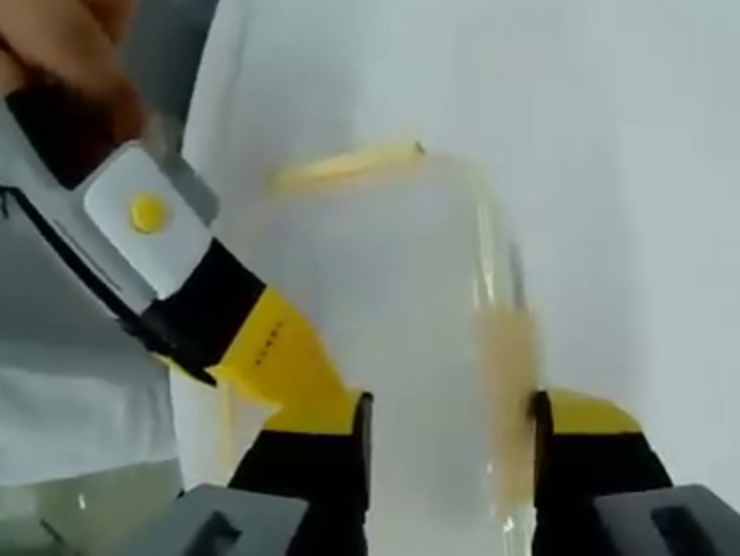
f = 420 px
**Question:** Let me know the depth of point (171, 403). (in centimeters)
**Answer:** 28.3 cm

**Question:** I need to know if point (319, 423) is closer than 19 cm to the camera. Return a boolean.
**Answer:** True

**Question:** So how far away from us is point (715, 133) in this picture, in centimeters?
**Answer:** 15.2 cm

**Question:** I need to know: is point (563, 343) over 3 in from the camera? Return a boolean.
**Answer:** True

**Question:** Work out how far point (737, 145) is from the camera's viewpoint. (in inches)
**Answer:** 5.8 in

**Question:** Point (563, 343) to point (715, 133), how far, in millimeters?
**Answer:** 135 mm

